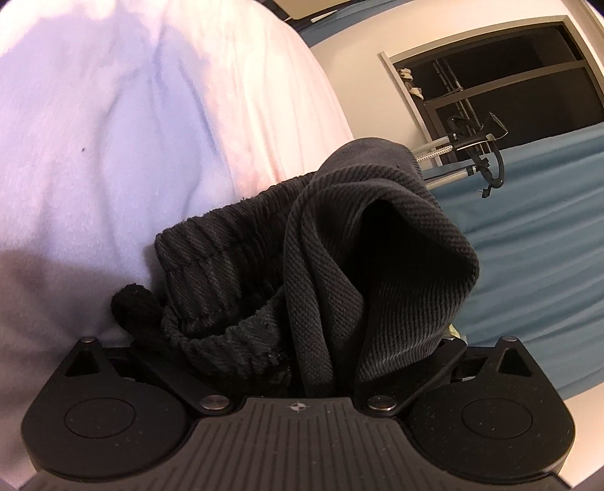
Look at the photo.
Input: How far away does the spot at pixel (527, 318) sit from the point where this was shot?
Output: 115.0 centimetres.
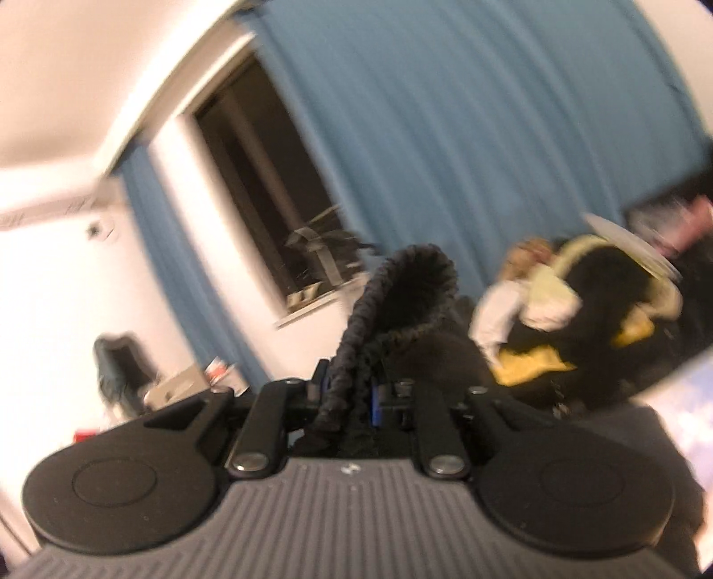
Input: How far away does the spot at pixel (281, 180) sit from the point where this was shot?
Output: 162.2 centimetres.
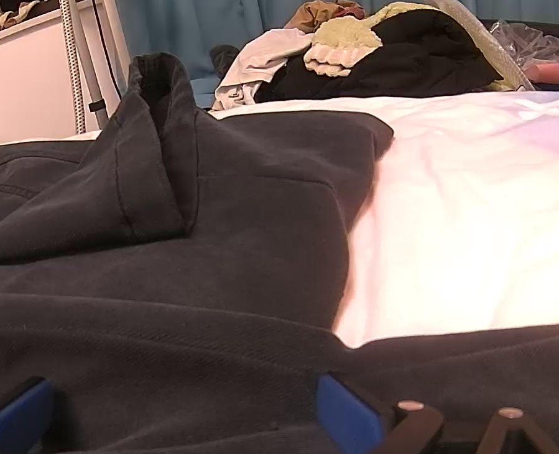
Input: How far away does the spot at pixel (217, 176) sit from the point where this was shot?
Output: 24.0 centimetres.
